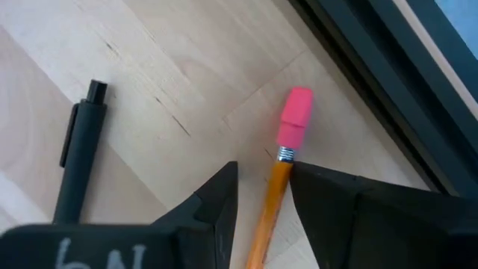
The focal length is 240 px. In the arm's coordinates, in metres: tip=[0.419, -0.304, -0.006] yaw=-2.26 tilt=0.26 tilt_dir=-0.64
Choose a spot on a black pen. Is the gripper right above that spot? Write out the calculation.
Black pen: at (88, 111)
Spot straight below the gripper: (263, 175)
Gap right in the picture ≈ -0.073 m
Gap up in the picture ≈ 0.029 m
Picture right, in the arm's axes = (cos(yaw), sin(yaw)) = (cos(-2.26), sin(-2.26)) = (-0.636, -0.772)
Picture up, in the arm's axes = (-sin(yaw), cos(yaw)) = (0.772, -0.636)
Move = gap right × picture right + gap up × picture up = -0.073 × (-0.636, -0.772) + 0.029 × (0.772, -0.636) = (0.069, 0.038) m
New position = tip + move = (0.419, -0.304) + (0.069, 0.038) = (0.488, -0.266) m
Distance to move = √(0.069² + 0.038²) = 0.079 m
Lined up (within 0.02 m)? 0.079 ≥ 0.02, so no
